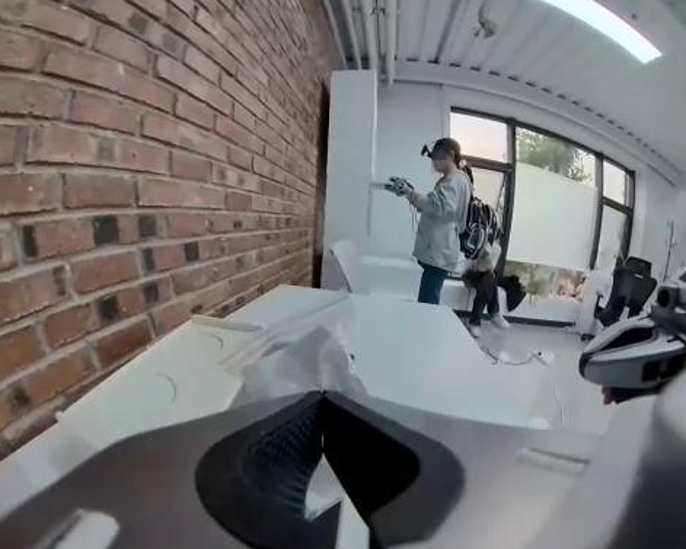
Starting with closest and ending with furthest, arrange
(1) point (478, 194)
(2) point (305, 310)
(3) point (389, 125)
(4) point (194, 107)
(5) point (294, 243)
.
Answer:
1. (4) point (194, 107)
2. (2) point (305, 310)
3. (5) point (294, 243)
4. (3) point (389, 125)
5. (1) point (478, 194)

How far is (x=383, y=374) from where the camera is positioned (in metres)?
0.343

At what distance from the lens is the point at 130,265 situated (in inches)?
10.18

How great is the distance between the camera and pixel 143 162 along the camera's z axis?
0.253m

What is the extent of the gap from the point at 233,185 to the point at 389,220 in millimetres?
2103

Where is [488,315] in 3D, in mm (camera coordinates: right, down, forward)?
(1853, 495, 2516)

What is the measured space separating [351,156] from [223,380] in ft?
4.166

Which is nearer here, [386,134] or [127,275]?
[127,275]

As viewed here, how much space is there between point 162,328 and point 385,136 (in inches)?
103.92

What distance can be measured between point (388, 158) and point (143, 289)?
99.56 inches

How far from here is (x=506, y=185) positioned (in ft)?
8.205

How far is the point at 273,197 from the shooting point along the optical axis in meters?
0.741

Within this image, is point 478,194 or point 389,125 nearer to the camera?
point 389,125

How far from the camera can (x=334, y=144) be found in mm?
1170

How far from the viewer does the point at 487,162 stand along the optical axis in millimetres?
2430

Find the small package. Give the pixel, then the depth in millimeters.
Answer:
(296,357), 117 millimeters

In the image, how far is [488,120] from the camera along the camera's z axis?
2295 mm

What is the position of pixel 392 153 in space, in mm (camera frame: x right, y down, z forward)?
(560, -1338, 2266)
